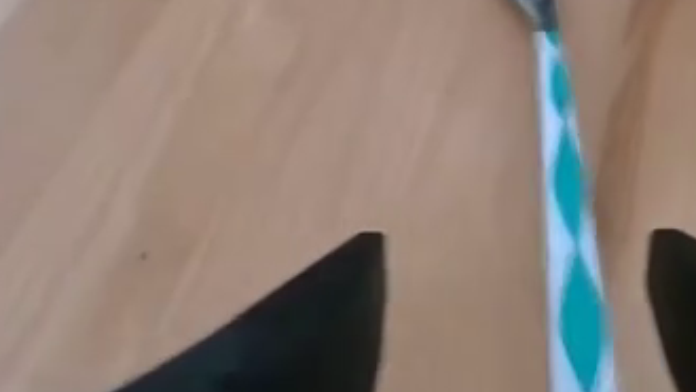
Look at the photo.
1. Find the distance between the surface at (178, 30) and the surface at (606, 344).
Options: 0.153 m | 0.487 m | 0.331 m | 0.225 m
0.153 m
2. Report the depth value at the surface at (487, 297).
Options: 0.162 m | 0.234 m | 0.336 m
0.162 m
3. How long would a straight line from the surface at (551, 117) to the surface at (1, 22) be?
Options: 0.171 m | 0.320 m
0.171 m
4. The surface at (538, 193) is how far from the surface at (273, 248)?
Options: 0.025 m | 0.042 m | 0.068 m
0.068 m
